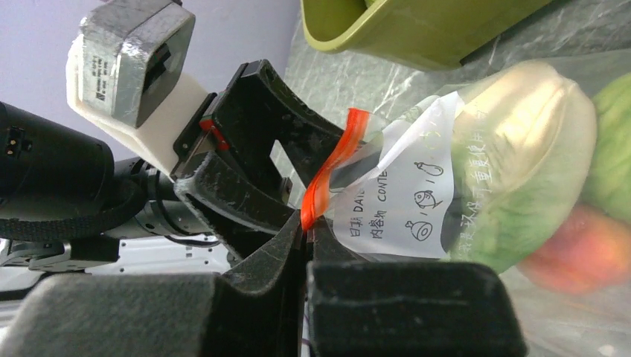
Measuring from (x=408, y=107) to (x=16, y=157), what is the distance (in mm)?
393

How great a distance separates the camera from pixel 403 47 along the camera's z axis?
1.004ft

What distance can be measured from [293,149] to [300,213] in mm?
82

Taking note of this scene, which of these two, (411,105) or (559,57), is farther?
(411,105)

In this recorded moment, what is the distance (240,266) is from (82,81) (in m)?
0.096

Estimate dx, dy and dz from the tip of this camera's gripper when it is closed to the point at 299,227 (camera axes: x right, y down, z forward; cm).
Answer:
(-0.3, 0.1, -2.6)

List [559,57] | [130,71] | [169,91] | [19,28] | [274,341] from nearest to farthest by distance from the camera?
[274,341], [130,71], [169,91], [559,57], [19,28]

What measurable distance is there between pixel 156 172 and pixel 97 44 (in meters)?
0.094

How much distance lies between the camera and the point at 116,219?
192 millimetres

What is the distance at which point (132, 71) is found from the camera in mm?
115

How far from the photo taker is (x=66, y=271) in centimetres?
24.1

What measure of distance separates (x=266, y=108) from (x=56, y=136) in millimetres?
108

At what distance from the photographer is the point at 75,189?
0.545 feet

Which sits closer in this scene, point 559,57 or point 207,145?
point 207,145

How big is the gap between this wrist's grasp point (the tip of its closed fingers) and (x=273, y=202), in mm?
19

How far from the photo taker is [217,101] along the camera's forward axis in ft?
0.561

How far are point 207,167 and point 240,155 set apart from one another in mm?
41

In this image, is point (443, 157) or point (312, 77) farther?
point (312, 77)

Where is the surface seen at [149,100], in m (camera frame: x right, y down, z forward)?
(-0.070, -0.032, 0.132)

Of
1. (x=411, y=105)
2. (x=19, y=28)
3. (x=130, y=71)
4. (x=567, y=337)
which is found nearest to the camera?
(x=130, y=71)

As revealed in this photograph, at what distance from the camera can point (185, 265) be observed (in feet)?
1.584

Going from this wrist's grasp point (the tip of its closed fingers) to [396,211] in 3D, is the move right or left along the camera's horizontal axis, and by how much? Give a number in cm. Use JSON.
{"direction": "right", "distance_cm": 4.3}

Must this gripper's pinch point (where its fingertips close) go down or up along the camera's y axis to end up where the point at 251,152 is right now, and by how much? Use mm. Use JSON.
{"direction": "up", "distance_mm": 33}

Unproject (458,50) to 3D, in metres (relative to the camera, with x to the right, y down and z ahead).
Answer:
(0.141, -0.130, 0.329)

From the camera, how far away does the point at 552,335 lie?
0.900 ft

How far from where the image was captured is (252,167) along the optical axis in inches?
7.33

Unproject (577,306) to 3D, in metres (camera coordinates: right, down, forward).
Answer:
(0.203, 0.102, 0.253)
